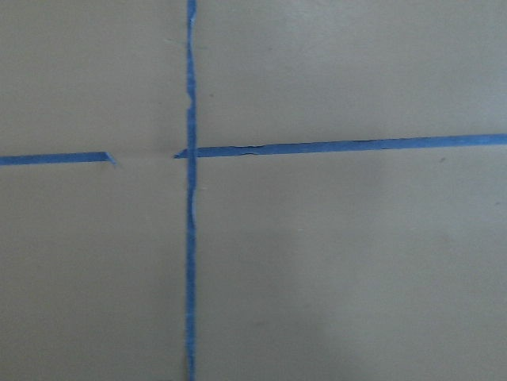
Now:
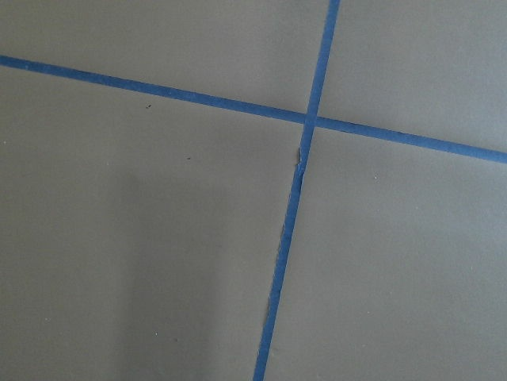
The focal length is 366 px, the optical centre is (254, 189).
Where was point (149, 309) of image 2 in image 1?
[496, 369]
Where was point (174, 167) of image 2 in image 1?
[484, 216]
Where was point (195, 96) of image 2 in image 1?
[486, 138]
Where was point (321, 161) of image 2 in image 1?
out of view
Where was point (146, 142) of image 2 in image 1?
[447, 197]
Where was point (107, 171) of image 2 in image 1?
[414, 236]
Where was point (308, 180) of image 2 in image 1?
out of view
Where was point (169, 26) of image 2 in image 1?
[440, 75]
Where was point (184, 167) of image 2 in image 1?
[494, 213]
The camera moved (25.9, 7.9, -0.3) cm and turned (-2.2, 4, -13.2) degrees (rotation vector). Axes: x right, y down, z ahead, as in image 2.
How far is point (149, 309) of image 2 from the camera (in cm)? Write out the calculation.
In image 1: (496, 369)
Lens distortion: small
Corrected for the turn = (496, 369) rotated by (2.2, -4, 13.2) degrees = (414, 390)
Parallax in x = 414 - 149 = 265 px
Pixels from centre = 414 - 254 = 160 px
Depth = (focal length · move right - pixels from centre · move ahead) / parallax = (366 · 25.9 - 160 · (-0.3)) / 265 = (9479.4 - (-48)) / 265 = 9527.4 / 265 = 36.0 cm
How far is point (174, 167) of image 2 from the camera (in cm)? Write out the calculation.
In image 1: (484, 216)
Lens distortion: small
Corrected for the turn = (484, 216) rotated by (2.2, -4, 13.2) degrees = (439, 248)
Parallax in x = 439 - 174 = 265 px
Pixels from centre = 439 - 254 = 185 px
Depth = (focal length · move right - pixels from centre · move ahead) / parallax = (366 · 25.9 - 185 · (-0.3)) / 265 = (9479.4 - (-55.5)) / 265 = 9534.9 / 265 = 36.0 cm
